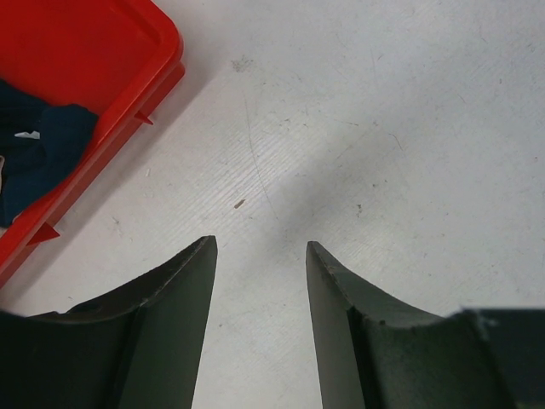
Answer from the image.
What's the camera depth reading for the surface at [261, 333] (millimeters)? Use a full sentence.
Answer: The surface at [261, 333] appears at a camera distance of 334 millimeters.
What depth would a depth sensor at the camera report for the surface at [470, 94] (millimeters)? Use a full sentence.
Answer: In this image, the depth of the surface at [470, 94] is roughly 300 millimeters.
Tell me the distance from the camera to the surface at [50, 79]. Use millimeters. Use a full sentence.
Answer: By my estimate, the surface at [50, 79] is 319 millimeters from the camera.
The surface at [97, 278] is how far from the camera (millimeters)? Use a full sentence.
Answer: The camera's distance to the surface at [97, 278] comes out to 339 millimeters.
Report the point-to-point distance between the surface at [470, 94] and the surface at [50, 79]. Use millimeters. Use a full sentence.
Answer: The distance separating the surface at [470, 94] and the surface at [50, 79] is roughly 394 millimeters.
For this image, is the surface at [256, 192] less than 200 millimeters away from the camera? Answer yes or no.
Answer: No.
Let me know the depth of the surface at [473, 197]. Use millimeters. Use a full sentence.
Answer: The z-distance from the camera to the surface at [473, 197] is 308 millimeters.
